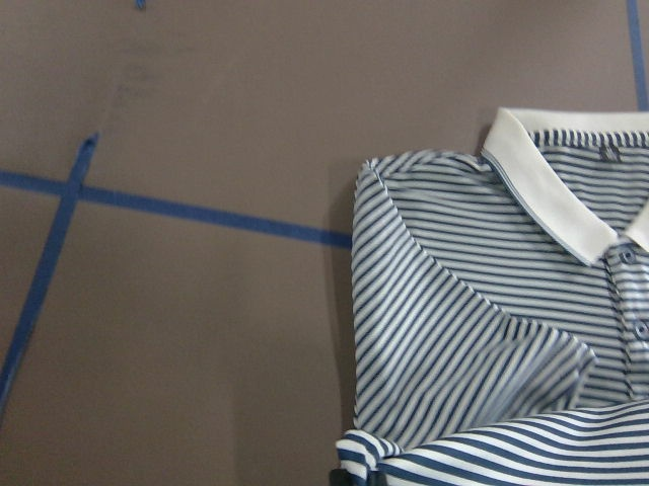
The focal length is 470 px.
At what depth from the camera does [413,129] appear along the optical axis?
34.1 centimetres

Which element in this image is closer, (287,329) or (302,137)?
(287,329)

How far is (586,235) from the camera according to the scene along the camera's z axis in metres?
0.318

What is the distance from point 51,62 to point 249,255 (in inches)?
7.75

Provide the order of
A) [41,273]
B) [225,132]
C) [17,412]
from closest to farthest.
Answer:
[17,412], [41,273], [225,132]

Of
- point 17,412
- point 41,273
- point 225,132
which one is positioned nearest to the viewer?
point 17,412

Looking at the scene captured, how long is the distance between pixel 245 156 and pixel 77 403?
17.9 centimetres

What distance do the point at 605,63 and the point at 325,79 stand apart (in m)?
0.233

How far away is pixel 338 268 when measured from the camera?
0.301 meters

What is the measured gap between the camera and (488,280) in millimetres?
308

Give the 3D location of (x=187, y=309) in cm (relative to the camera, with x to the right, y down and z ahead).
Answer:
(-8.2, 3.8, 28.2)

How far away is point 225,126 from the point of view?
324 millimetres

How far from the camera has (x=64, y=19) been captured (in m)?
0.337

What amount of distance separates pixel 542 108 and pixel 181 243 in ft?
0.932

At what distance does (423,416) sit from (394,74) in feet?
0.796

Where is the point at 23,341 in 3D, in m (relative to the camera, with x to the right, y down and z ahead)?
(-0.171, 0.054, 0.266)

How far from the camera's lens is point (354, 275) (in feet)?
0.976

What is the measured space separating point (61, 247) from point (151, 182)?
0.218 feet

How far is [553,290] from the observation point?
31.1cm

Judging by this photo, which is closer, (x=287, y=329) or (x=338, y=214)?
(x=287, y=329)

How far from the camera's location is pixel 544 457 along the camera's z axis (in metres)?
0.228

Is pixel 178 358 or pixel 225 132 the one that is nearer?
pixel 178 358

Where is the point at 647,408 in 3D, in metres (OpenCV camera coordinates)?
(0.165, 0.083, 0.240)
